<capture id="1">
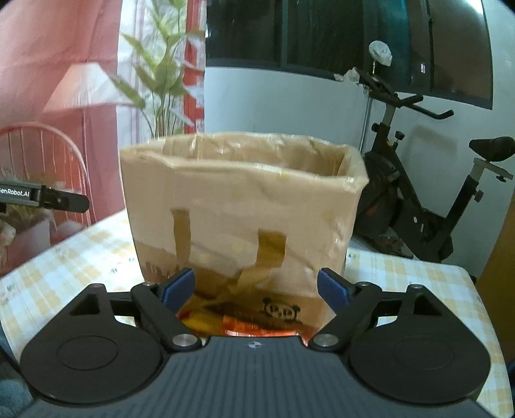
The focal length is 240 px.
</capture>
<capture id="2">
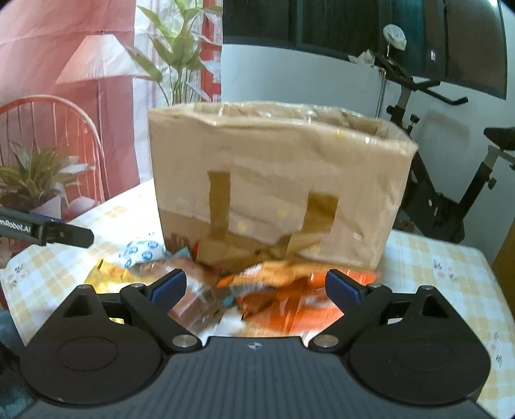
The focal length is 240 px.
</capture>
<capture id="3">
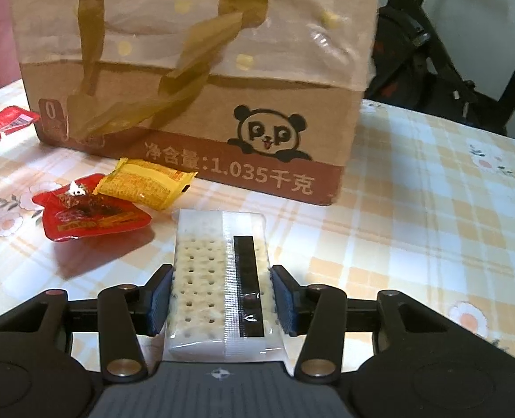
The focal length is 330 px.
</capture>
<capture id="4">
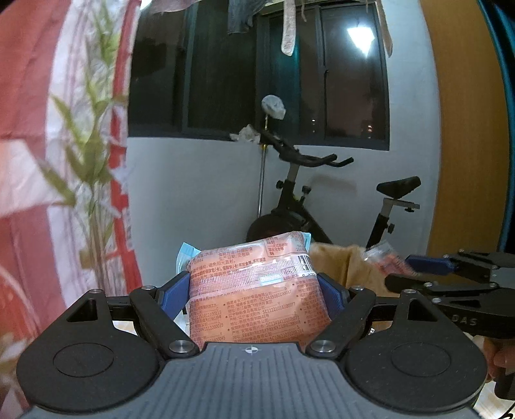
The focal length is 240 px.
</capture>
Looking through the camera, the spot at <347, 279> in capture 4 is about 408 millimetres away.
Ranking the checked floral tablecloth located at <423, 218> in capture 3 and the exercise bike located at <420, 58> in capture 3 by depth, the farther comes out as the exercise bike.
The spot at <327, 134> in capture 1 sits 1389 millimetres from the camera.
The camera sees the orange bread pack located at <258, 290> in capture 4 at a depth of 119 millimetres.
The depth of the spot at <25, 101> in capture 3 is 363 millimetres.
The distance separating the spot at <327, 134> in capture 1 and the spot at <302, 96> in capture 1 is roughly 295 millimetres.
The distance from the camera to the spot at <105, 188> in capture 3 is 206 millimetres.
